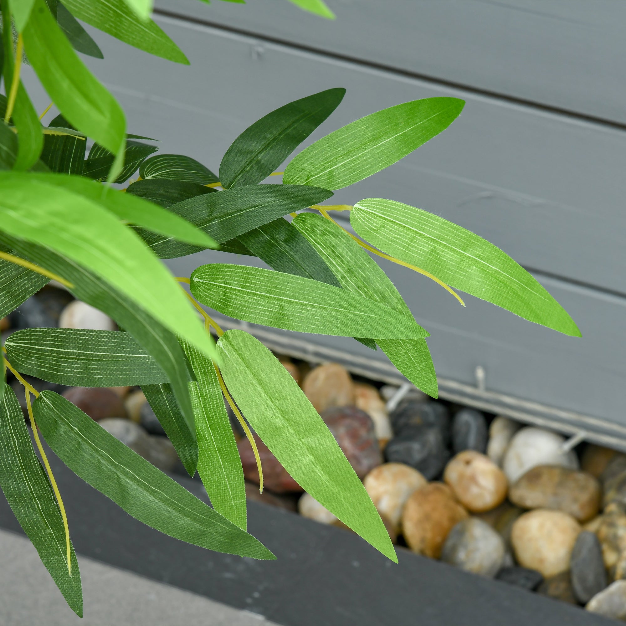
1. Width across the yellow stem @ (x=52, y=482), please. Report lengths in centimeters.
The yellow stem @ (x=52, y=482): about 0.2 cm.
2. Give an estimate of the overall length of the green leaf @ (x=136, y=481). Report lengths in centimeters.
around 11.1 cm
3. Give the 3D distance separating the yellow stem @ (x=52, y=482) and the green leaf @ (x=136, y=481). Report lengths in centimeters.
About 3.4 cm.
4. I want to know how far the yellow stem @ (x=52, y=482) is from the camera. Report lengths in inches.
Its depth is about 16.2 in.
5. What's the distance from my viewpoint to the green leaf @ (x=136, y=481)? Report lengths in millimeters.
That's 407 mm.
